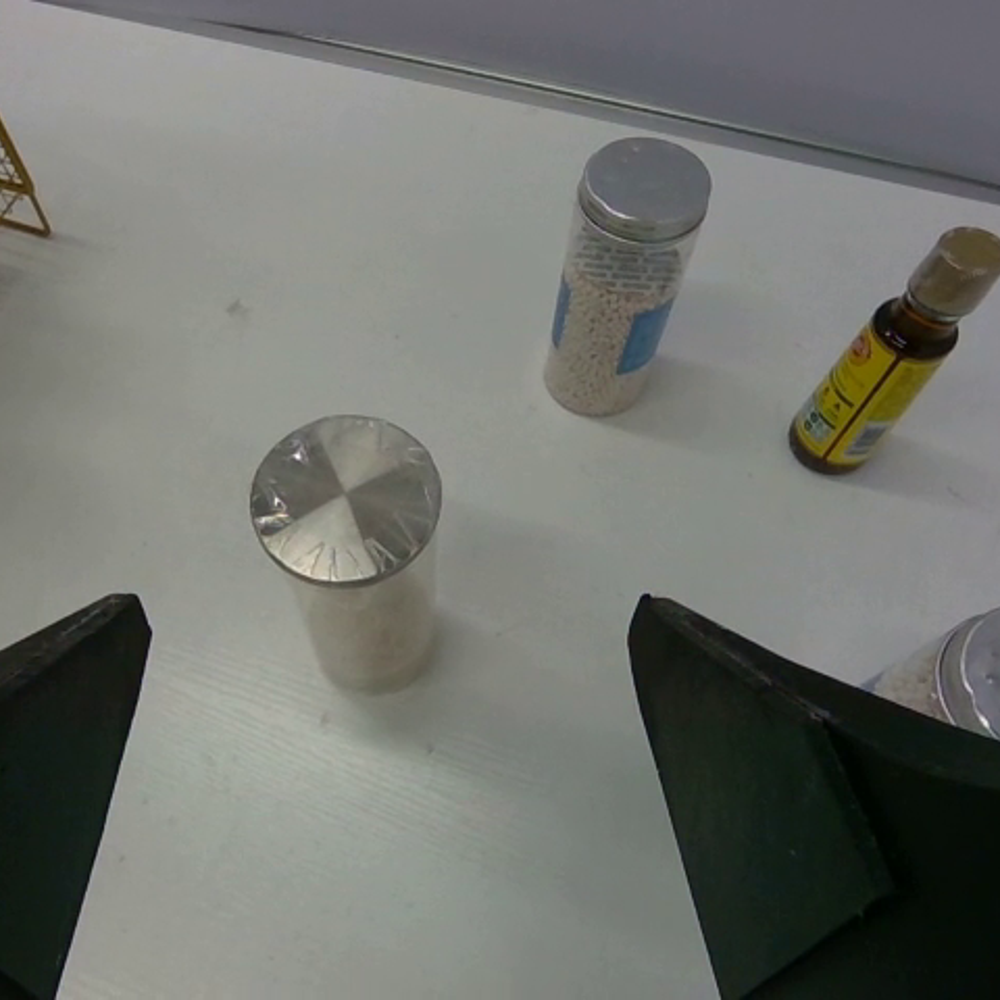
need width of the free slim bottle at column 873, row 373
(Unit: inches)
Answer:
1.5 in
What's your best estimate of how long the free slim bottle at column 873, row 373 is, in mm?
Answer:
146 mm
